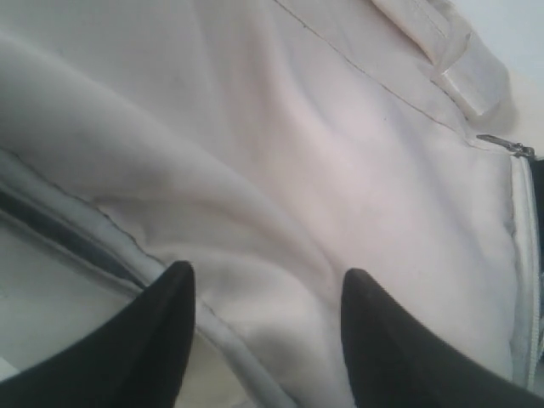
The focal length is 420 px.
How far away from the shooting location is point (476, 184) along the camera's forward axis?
0.775 feet

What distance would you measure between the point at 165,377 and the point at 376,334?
0.047m

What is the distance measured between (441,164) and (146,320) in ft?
0.677

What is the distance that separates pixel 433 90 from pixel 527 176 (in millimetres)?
76

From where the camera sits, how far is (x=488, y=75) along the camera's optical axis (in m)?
0.292

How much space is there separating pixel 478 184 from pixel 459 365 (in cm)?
18.5

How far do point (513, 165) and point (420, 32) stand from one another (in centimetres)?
10.6

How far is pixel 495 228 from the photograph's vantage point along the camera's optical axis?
0.213m

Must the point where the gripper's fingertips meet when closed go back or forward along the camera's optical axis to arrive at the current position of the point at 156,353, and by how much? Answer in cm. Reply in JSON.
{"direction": "back", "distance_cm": 3.6}

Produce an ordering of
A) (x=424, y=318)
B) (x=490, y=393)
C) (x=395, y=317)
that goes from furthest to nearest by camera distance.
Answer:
(x=424, y=318) → (x=395, y=317) → (x=490, y=393)

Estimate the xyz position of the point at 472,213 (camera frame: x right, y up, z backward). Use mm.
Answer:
(106, -14, -222)

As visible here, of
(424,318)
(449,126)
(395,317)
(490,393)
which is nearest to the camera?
(490,393)

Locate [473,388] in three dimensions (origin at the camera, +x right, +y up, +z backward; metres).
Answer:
(0.032, -0.032, -0.066)

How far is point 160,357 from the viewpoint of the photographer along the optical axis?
0.283 feet

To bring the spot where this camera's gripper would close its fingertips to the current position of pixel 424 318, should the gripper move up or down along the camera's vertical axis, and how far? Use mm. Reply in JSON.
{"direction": "down", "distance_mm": 26}

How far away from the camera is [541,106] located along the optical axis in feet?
0.976

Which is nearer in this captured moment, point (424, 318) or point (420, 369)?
point (420, 369)

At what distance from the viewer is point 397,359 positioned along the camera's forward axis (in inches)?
3.08

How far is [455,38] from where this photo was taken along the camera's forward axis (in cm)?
30.2

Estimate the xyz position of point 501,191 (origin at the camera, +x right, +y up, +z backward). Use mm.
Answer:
(125, -3, -230)

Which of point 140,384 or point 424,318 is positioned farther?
point 424,318

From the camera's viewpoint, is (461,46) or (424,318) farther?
(461,46)

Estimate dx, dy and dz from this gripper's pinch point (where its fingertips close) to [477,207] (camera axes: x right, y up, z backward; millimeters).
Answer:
(110, 21, -104)

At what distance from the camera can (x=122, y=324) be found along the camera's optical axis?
8.2 centimetres

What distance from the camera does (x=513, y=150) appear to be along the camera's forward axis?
0.255 meters

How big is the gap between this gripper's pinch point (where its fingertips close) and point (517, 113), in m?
0.259

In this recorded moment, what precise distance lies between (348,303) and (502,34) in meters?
0.462
